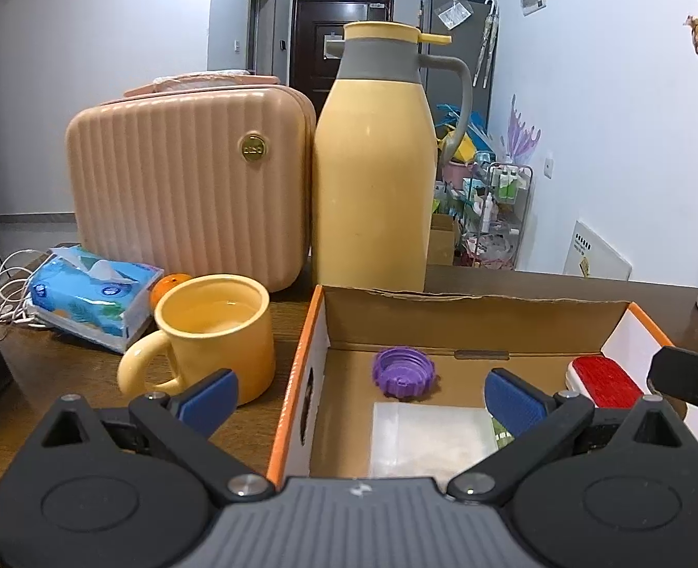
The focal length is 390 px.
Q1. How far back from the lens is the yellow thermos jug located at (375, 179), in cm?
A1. Roughly 37.2 centimeters.

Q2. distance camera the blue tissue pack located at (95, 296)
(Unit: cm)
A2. The blue tissue pack located at (95, 296) sits about 31.8 centimeters away.

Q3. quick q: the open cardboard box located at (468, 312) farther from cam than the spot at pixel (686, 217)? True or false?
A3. False

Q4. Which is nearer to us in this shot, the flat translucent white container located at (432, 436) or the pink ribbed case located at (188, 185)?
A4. The flat translucent white container is the nearer one.

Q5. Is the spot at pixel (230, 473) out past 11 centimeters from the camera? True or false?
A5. False

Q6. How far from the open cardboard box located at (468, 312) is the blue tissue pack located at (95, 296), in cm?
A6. Roughly 35.6 centimeters.

